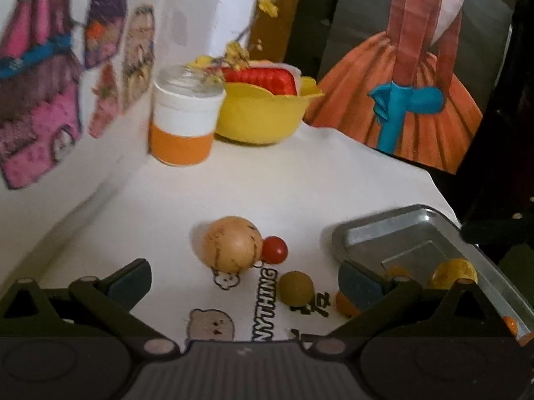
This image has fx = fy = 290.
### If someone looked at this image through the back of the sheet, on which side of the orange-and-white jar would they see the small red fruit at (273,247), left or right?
left

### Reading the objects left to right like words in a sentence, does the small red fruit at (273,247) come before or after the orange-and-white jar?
after

